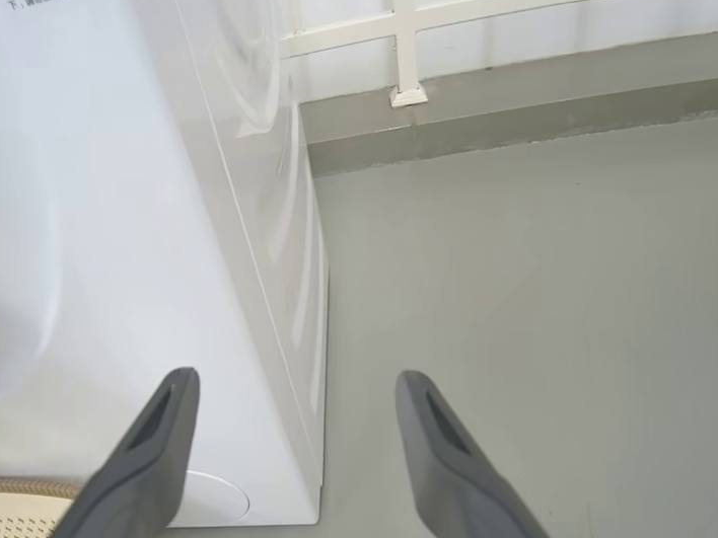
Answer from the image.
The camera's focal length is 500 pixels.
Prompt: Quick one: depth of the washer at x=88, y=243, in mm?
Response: 222 millimeters

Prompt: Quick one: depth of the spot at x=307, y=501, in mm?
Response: 382 millimeters

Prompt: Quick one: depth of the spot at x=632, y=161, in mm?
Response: 805 millimeters

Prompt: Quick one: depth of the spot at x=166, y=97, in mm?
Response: 189 millimeters

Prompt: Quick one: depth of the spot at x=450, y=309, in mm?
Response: 621 millimeters

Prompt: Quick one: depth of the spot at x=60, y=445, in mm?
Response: 324 millimeters

